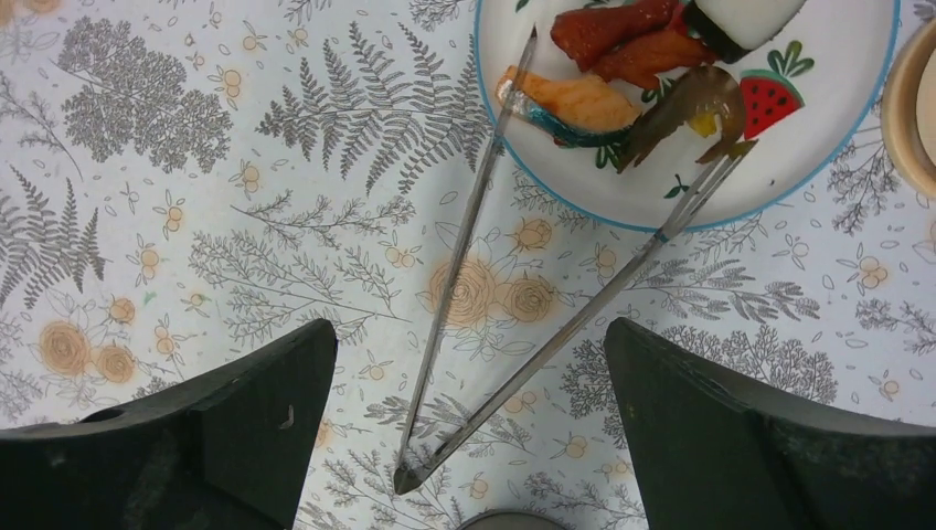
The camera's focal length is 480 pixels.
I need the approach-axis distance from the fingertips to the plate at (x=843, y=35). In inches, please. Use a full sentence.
The approach depth from the fingertips to the plate at (x=843, y=35) is about 6 inches.
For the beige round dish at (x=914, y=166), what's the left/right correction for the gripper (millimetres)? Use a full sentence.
Compared with the fingertips, the beige round dish at (x=914, y=166) sits off to the side by 230 millimetres right.
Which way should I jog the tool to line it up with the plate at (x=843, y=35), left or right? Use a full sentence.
Compared with the jaws, the plate at (x=843, y=35) is off to the right.
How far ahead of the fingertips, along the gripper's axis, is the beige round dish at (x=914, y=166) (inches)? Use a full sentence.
The along-axis distance from the fingertips to the beige round dish at (x=914, y=166) works out to 5 inches.
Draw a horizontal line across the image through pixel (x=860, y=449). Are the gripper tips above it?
Yes.
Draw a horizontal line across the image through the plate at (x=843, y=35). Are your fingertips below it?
Yes.
